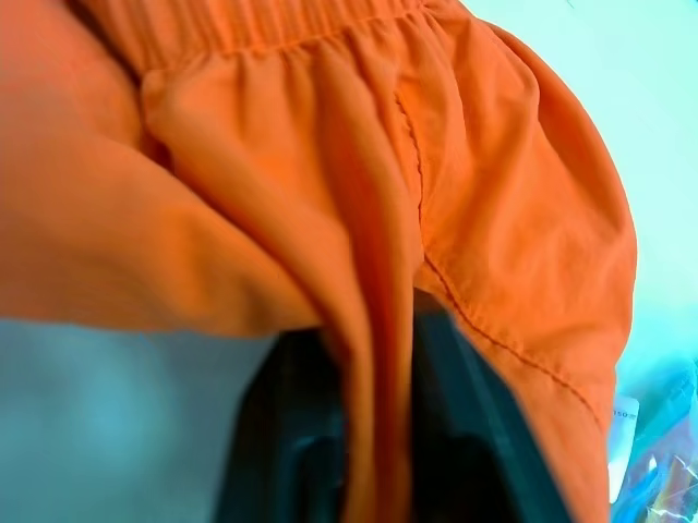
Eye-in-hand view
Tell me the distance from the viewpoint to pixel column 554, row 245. 11.8 centimeters.
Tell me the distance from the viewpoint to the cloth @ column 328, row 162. 8.2 centimeters.
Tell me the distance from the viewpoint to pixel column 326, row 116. 8.7 centimeters.
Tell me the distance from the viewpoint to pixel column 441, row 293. 10.1 centimeters.
